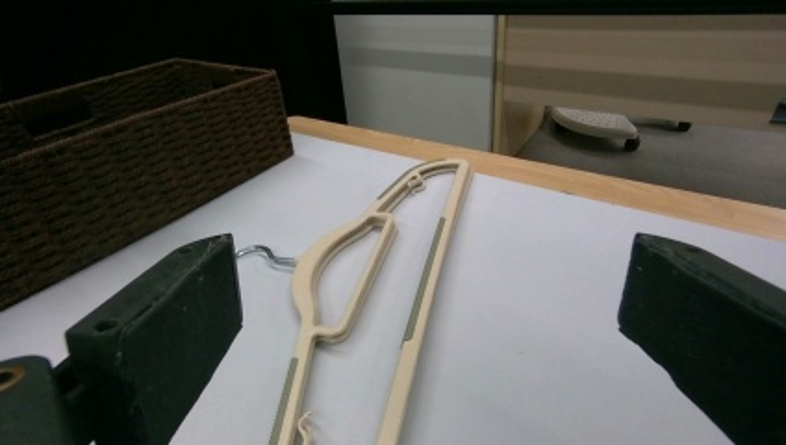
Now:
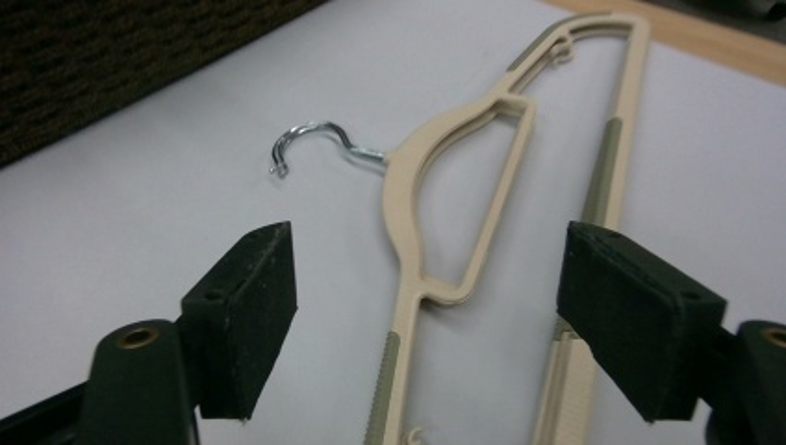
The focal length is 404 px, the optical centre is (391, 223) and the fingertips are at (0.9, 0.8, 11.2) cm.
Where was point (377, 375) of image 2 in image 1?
[283, 386]
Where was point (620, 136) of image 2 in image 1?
[443, 227]
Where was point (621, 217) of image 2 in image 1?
[442, 277]
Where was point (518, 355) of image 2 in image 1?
[378, 363]
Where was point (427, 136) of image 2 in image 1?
[324, 242]
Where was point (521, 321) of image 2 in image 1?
[382, 344]
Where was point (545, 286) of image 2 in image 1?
[399, 322]
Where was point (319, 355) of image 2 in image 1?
[245, 383]
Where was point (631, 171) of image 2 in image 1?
[454, 249]
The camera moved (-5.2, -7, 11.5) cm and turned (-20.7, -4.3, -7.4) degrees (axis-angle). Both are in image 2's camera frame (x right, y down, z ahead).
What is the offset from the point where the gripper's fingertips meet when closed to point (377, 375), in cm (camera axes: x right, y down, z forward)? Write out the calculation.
Same point in image 1: (283, 386)
Lens distortion: small
Corrected for the turn = (283, 386) rotated by (20.7, 4.3, 7.4) degrees = (312, 219)
Disparity in y = 219 - 375 = -156 px
Pixels from centre = 219 - 223 = -4 px
Depth = (focal length × move down - pixels from centre × move ahead) / disparity = (404 × (-7) - (-4) × 11.5) / (-156) = (-2828 - (-46)) / (-156) = -2782 / (-156) = 17.8 cm
Right of the camera = (x - centre x) × depth / focal length = (377 - 391) × 17.8 / 404 = -0.6 cm
Down from the camera = (y - centre y) × depth / focal length = (375 - 223) × 17.8 / 404 = 6.7 cm
From the fingertips = (right, down, depth) - fingertips = (-0.6, 6.7, 17.8) - (0.9, 0.8, 11.2) = (-1.5, 5.9, 6.6) cm
Is that point where the fingertips would close? no
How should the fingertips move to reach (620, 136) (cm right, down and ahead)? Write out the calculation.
Same point in image 1: (443, 227)
Lens distortion: small
Corrected for the turn = (443, 227) rotated by (20.7, 4.3, 7.4) degrees = (488, 84)
Disparity in x = 488 - 620 = -132 px
Pixels from centre = 488 - 391 = 97 px
Depth = (focal length × move right - pixels from centre × move ahead) / disparity = (404 × (-5.2) - 97 × 11.5) / (-132) = (-2100.8 - 1115.5) / (-132) = -3216.3 / (-132) = 24.4 cm
Right of the camera ≈ 14.0 cm
Down from the camera ≈ -5.3 cm
From the fingertips = (right, down, depth) - fingertips = (14.0, -5.3, 24.4) - (0.9, 0.8, 11.2) = (13.1, -6.1, 13.2) cm
Is that point where the fingertips would close? no
